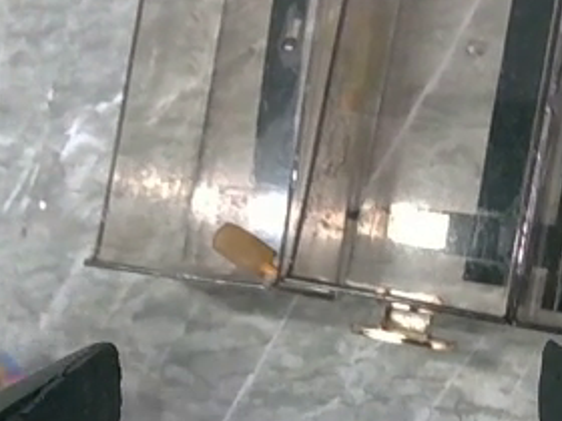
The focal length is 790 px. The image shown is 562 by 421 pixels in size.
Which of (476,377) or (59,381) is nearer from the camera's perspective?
(59,381)

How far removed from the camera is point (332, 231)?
13.36 inches

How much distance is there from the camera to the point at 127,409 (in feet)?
1.195

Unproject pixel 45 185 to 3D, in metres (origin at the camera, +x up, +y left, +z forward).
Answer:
(0.012, 0.115, 0.401)

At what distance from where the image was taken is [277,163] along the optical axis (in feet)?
1.165

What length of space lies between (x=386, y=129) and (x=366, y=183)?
25mm

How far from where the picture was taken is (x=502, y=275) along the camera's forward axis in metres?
0.310

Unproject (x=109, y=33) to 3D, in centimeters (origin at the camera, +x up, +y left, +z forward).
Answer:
(8.6, 8.3, 40.1)

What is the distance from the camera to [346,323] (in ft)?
1.088

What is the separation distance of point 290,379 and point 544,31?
18.0cm

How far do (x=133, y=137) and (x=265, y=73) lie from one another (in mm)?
72

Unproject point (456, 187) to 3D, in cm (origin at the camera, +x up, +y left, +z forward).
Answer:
(0.9, -7.3, 32.3)

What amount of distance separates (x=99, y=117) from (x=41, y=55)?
50 millimetres

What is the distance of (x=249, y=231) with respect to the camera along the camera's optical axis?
354 millimetres

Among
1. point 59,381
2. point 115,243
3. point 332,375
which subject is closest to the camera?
point 59,381

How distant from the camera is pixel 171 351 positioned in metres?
0.360

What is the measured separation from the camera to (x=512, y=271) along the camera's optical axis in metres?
0.309

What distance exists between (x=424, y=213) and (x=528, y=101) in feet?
0.204

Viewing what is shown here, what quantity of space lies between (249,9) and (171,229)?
0.108 meters

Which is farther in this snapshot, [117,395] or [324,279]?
[324,279]

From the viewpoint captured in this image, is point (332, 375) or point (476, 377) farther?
point (332, 375)

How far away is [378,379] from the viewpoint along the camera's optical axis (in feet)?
1.058

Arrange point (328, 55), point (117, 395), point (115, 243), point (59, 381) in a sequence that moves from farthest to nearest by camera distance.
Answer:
point (115, 243) → point (328, 55) → point (117, 395) → point (59, 381)
